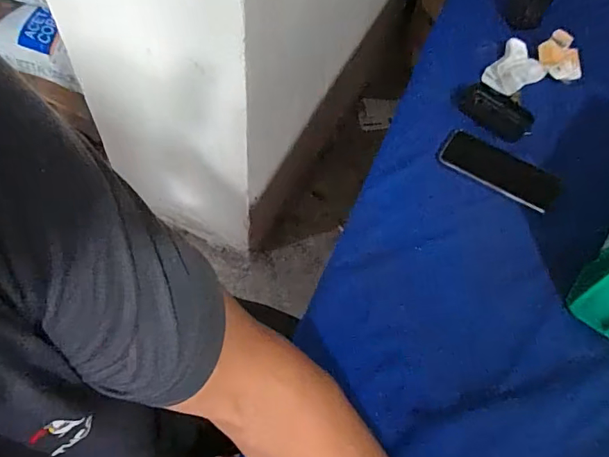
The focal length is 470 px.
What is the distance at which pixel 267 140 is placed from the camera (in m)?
1.140

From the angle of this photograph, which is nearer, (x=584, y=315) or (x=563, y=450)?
(x=563, y=450)

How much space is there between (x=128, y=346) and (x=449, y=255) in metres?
0.448

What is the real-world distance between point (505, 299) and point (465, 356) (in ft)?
0.312

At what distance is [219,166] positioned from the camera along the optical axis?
3.671 feet

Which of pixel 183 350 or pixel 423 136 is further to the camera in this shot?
pixel 423 136

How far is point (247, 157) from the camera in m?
1.094

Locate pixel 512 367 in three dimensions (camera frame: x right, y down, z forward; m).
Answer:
(0.226, 0.151, 0.507)

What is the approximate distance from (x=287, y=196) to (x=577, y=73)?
895 millimetres

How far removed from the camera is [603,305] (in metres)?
0.513

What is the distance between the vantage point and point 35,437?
21.7 cm

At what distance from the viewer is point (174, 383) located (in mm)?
247

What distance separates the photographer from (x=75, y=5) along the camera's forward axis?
2.929 ft

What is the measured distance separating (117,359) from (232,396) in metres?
0.090

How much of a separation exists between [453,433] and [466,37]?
0.680 metres

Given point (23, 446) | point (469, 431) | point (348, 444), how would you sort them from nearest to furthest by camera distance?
point (23, 446) < point (348, 444) < point (469, 431)

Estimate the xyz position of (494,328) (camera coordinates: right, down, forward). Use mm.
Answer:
(217, 114, 532)

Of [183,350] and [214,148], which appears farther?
[214,148]

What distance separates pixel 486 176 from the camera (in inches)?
25.67

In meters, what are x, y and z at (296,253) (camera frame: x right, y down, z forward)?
(-0.023, 0.073, 1.383)

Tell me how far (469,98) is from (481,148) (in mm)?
103

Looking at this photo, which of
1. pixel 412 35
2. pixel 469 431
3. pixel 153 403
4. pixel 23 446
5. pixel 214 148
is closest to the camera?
pixel 23 446

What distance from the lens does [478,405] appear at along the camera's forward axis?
47.7 centimetres
